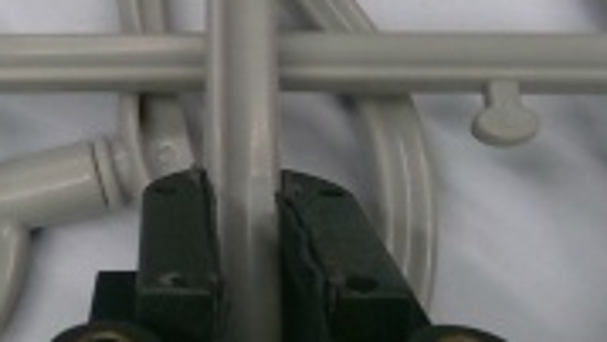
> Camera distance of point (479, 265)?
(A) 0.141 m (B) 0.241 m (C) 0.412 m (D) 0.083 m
A
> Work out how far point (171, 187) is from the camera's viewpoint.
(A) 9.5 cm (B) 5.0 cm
A
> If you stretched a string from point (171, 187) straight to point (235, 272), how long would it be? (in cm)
1.4 cm.
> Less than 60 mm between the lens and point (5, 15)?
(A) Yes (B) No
B
